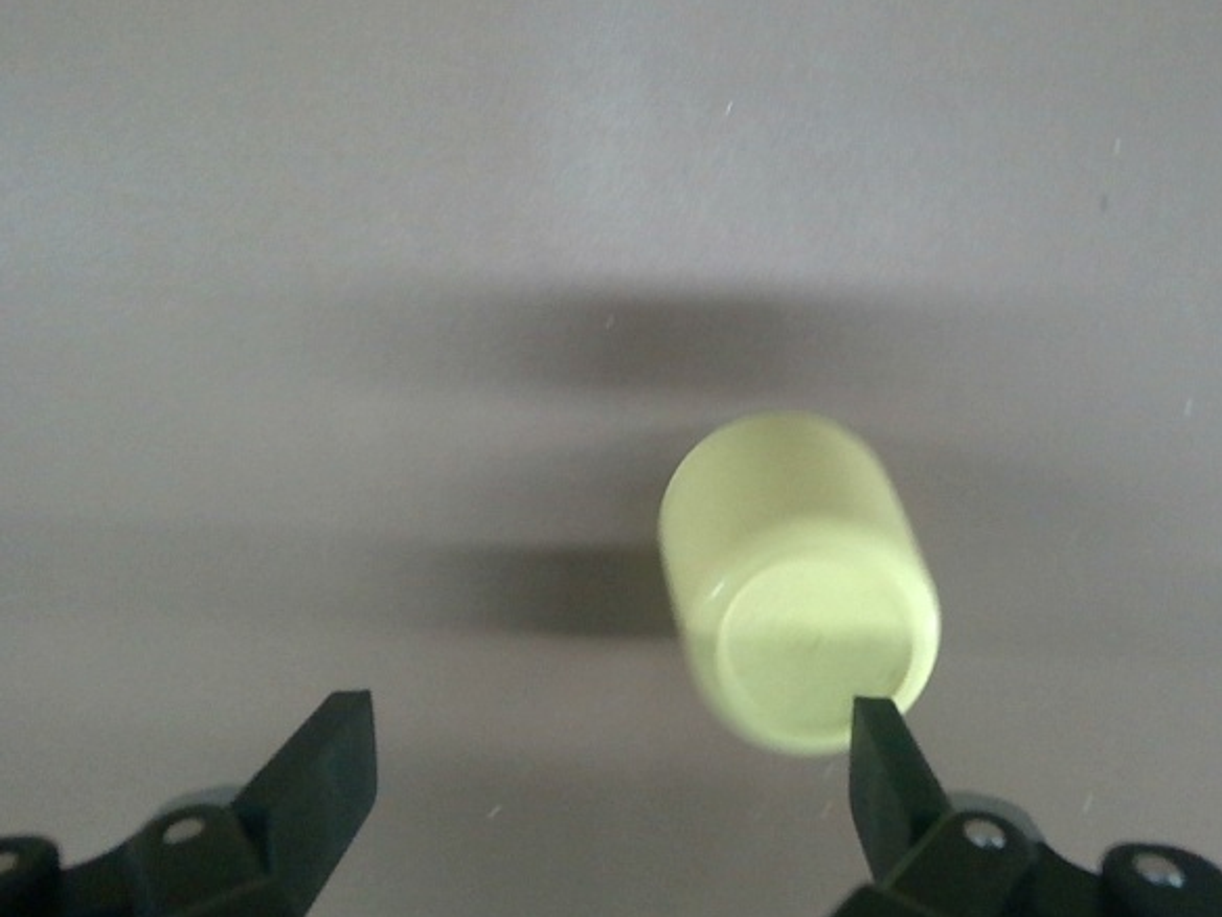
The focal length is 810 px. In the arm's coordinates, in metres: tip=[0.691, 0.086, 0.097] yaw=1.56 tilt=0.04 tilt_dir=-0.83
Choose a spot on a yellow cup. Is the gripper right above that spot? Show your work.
Yellow cup: pixel (802, 591)
Where the gripper would land: (648, 560)
Offset right in the image ≈ 0.038 m
Offset up in the image ≈ 0.021 m (as if seen from straight overhead; perspective puts the point's pixel below the landing spot)
Image right, in the arm's axes = (cos(yaw), sin(yaw)) = (cos(1.56), sin(1.56)) = (0.011, 1.000)
Image up, in the arm's axes = (-sin(yaw), cos(yaw)) = (-1.000, 0.011)
Move = offset right * image right + offset up * image up = 0.038 * (0.011, 1.000) + 0.021 * (-1.000, 0.011) = (-0.021, 0.038) m
Target = tip + move = (0.691, 0.086) + (-0.021, 0.038) = (0.670, 0.124) m
Distance to move = sqrt((-0.021)^2 + 0.038^2) = 0.043 m
Lined up (within 0.02 m)? 0.043 >= 0.02, so no
